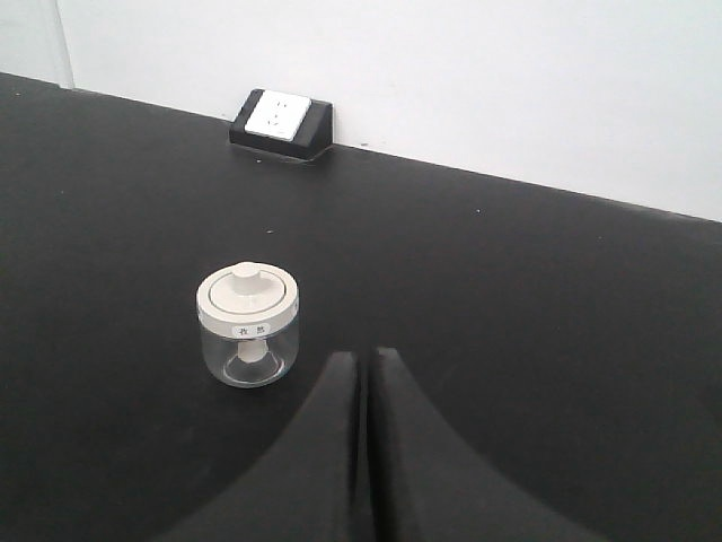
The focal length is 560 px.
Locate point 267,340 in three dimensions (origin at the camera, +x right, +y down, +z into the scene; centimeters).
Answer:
(-7.1, 6.9, 43.3)

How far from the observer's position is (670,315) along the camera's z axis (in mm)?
584

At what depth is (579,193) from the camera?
820 millimetres

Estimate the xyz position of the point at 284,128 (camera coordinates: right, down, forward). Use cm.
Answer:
(-11.9, -19.8, 88.7)

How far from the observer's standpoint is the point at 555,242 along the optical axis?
69.9 cm

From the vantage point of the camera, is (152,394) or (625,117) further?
(625,117)

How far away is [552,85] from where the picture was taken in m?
0.767

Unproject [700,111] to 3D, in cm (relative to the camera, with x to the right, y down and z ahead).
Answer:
(43.4, -18.0, 71.5)

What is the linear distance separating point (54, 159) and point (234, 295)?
55.8 cm

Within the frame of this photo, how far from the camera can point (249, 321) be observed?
41.7 cm

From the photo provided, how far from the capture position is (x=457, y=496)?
0.230ft

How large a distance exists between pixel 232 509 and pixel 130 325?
498 millimetres

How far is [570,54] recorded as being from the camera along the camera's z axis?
73.9 centimetres

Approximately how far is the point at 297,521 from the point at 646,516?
1.350 ft

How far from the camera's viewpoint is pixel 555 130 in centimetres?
79.5

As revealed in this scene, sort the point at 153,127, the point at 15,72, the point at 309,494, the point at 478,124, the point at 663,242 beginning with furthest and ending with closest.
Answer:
the point at 15,72 > the point at 153,127 > the point at 478,124 > the point at 663,242 > the point at 309,494

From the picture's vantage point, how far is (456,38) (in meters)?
0.785

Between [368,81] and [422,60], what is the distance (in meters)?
0.095

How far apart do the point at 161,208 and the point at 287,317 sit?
0.369 m

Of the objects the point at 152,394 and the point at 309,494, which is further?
the point at 152,394

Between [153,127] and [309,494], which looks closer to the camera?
[309,494]

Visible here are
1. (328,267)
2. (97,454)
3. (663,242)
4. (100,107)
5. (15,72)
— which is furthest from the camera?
(15,72)

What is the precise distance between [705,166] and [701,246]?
0.117m
